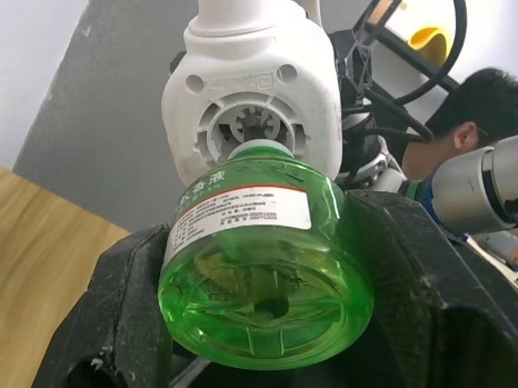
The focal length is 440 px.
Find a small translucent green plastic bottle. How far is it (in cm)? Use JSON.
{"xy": [266, 264], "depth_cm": 8.1}
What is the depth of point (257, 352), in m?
0.096
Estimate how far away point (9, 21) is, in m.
0.356
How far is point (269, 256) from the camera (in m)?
0.080
